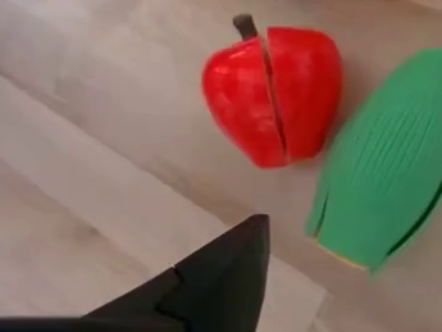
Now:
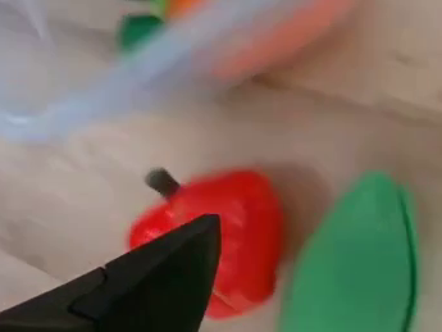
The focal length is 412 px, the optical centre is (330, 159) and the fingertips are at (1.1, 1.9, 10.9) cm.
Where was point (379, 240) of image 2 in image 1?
[437, 98]
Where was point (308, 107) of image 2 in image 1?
[377, 4]
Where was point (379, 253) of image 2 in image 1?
[432, 110]
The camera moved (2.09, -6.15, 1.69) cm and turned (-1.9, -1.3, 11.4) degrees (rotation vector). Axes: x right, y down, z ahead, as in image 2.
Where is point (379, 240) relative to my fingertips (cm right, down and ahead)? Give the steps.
In image 1: (437, 98)
Lens distortion: small
Corrected for the turn = (437, 98) rotated by (1.9, 1.3, -11.4) degrees = (432, 62)
Disparity in y = 62 - 240 = -178 px
Pixels from centre = 62 - 159 = -97 px
Depth = (focal length * move down - pixels from centre * move ahead) / disparity = (412 * (-6.15) - (-97) * 1.69) / (-178) = (-2533.8 - (-163.93)) / (-178) = -2369.87 / (-178) = 13.3 cm
Right of the camera = (x - centre x) * depth / focal length = (379 - 330) * 13.3 / 412 = 1.6 cm
Down from the camera = (y - centre y) * depth / focal length = (240 - 159) * 13.3 / 412 = 2.6 cm
Offset = (right, down, depth) - fingertips = (1.6, 2.6, 13.3) - (1.1, 1.9, 10.9) = (0.5, 0.7, 2.4) cm
Between the fingers? no
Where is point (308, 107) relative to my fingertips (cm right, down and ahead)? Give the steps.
In image 1: (377, 4)
Lens distortion: small
Corrected for the turn = (377, 4) rotated by (1.9, 1.3, -11.4) degrees = (354, -19)
Disparity in y = -19 - 107 = -126 px
Pixels from centre = -19 - 159 = -178 px
Depth = (focal length * move down - pixels from centre * move ahead) / disparity = (412 * (-6.15) - (-178) * 1.69) / (-126) = (-2533.8 - (-300.82)) / (-126) = -2232.98 / (-126) = 17.7 cm
Right of the camera = (x - centre x) * depth / focal length = (308 - 330) * 17.7 / 412 = -0.9 cm
Down from the camera = (y - centre y) * depth / focal length = (107 - 159) * 17.7 / 412 = -2.2 cm
Offset = (right, down, depth) - fingertips = (-0.9, -2.2, 17.7) - (1.1, 1.9, 10.9) = (-2.0, -4.1, 6.8) cm
Between the fingers? no
